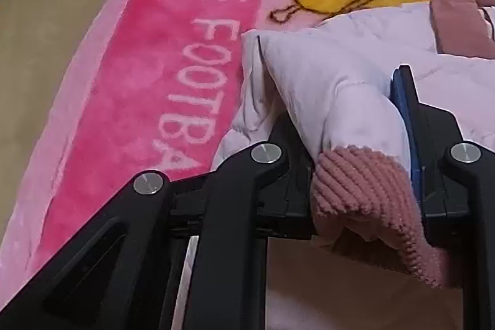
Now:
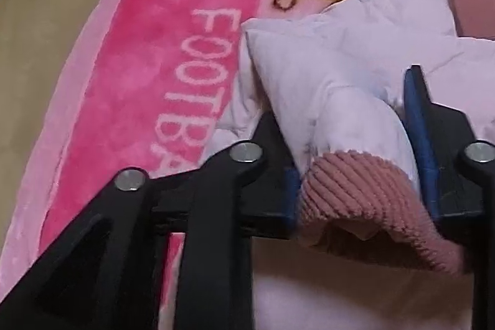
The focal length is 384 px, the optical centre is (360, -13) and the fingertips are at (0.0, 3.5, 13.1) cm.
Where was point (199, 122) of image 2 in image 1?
[200, 122]
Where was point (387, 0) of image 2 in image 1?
[374, 18]
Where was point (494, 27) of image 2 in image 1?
[472, 46]
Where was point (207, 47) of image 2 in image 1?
[208, 54]
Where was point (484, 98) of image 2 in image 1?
[458, 108]
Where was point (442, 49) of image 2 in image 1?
[423, 63]
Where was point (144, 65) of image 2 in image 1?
[146, 68]
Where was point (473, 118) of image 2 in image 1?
[459, 120]
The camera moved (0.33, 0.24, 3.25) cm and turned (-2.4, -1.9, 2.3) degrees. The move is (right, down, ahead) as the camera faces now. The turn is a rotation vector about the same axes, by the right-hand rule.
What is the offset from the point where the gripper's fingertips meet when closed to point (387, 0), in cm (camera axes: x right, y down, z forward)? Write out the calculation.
Same point in image 1: (374, 18)
Lens distortion: small
With the camera's turn undone = (374, 18) rotated by (2.4, 1.9, -2.3) degrees = (388, 1)
Shift in x = 388 − 387 = 1 px, too small to triangulate
Depth ≈ 33.8 cm
Right of the camera = (x − centre x) × depth / focal length = (387 − 360) × 33.8 / 384 = 2.4 cm
Down from the camera = (y − centre y) × depth / focal length = (0 − (-13)) × 33.8 / 384 = 1.1 cm
From the fingertips = (right, down, depth) − fingertips = (2.4, 1.1, 33.8) − (0.0, 3.5, 13.1) = (2.4, -2.4, 20.7) cm
Between the fingers? no
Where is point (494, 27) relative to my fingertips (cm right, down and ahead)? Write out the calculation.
Same point in image 1: (472, 46)
Lens distortion: small
With the camera's turn undone = (472, 46) rotated by (2.4, 1.9, -2.3) degrees = (487, 25)
Shift in x = 487 − 494 = -7 px, too small to triangulate
Depth ≈ 30.6 cm
Right of the camera ≈ 11.2 cm
Down from the camera ≈ 3.3 cm
From the fingertips = (right, down, depth) − fingertips = (11.2, 3.3, 30.6) − (0.0, 3.5, 13.1) = (11.2, -0.2, 17.5) cm
Between the fingers? no
